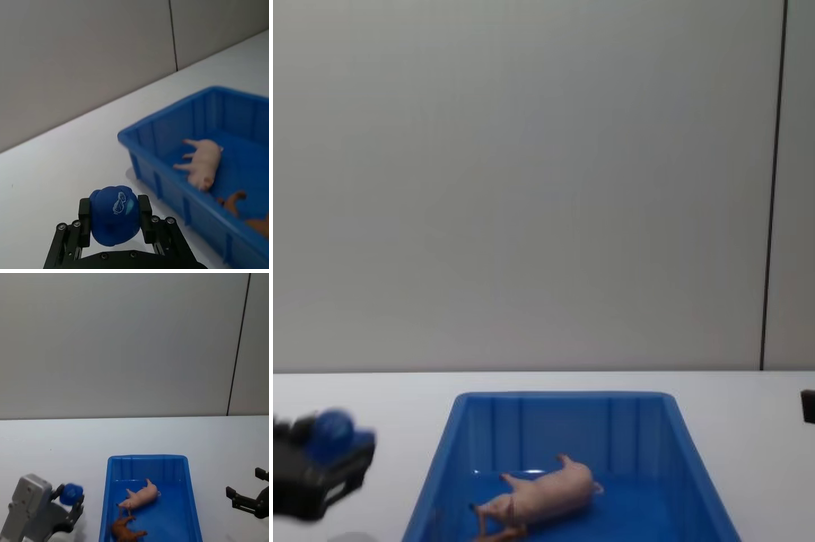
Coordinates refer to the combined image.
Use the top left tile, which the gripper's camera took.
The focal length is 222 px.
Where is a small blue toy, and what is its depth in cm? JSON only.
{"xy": [114, 215], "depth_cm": 15.3}
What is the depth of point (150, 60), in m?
0.56
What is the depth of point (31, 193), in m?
0.32
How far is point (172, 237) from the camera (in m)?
0.14
